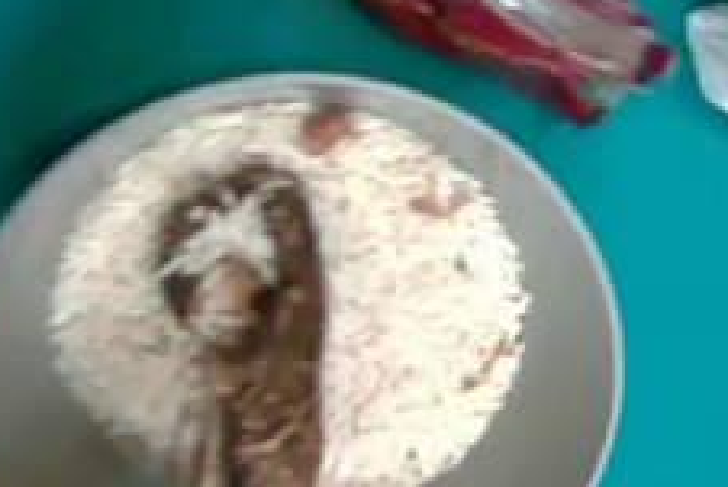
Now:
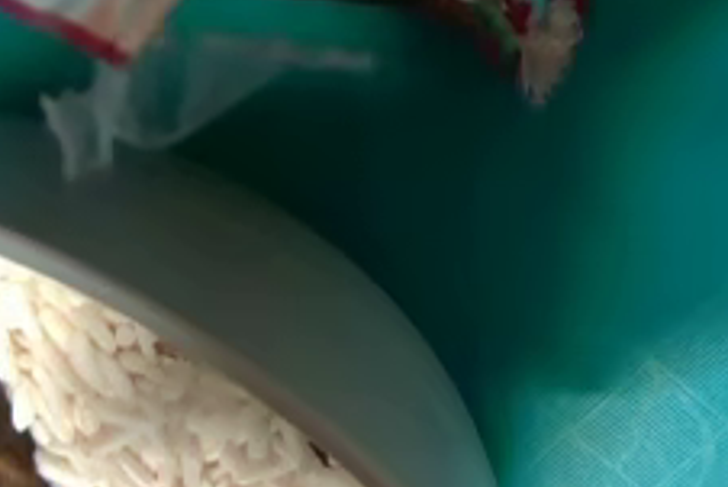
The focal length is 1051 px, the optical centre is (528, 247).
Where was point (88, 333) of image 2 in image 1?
[368, 208]
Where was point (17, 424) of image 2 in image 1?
[324, 250]
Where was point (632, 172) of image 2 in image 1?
[588, 171]
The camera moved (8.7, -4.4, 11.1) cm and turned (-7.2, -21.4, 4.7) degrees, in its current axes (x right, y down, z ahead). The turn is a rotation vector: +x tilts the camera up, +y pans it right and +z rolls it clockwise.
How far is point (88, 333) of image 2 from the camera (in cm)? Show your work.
Match in image 1: (368, 208)
Lens distortion: small
Without the rotation = (368, 208) rotated by (7.2, 21.4, -4.7) degrees = (758, 69)
Parallax in x = 758 - 88 = 670 px
Pixels from centre = 758 - 528 = 230 px
Depth = (focal length * move right - pixels from centre * move ahead) / parallax = (1051 * 8.7 - 230 * 11.1) / 670 = (9143.7 - 2553) / 670 = 6590.7 / 670 = 9.8 cm
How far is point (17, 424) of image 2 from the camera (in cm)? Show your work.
Match in image 1: (324, 250)
Lens distortion: small
Without the rotation = (324, 250) rotated by (7.2, 21.4, -4.7) degrees = (717, 116)
Parallax in x = 717 - 17 = 700 px
Pixels from centre = 717 - 528 = 189 px
Depth = (focal length * move right - pixels from centre * move ahead) / parallax = (1051 * 8.7 - 189 * 11.1) / 700 = (9143.7 - 2097.9) / 700 = 7045.8 / 700 = 10.1 cm
